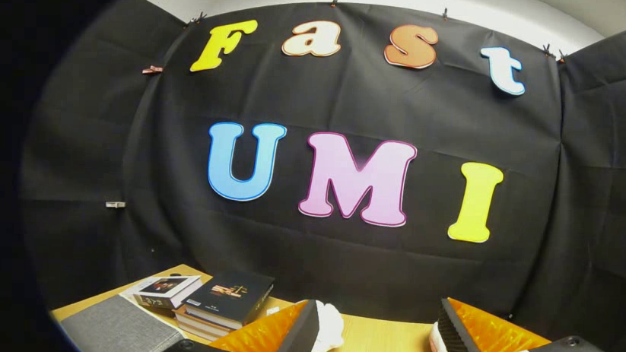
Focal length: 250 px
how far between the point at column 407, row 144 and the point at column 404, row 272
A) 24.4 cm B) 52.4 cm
B) 52.4 cm
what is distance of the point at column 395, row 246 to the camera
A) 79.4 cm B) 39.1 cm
A) 79.4 cm
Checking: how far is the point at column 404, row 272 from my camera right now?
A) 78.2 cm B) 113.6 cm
A) 78.2 cm
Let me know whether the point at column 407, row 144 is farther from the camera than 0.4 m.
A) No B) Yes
B) Yes
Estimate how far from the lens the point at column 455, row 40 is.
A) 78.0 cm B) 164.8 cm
A) 78.0 cm
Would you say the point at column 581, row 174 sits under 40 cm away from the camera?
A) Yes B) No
B) No
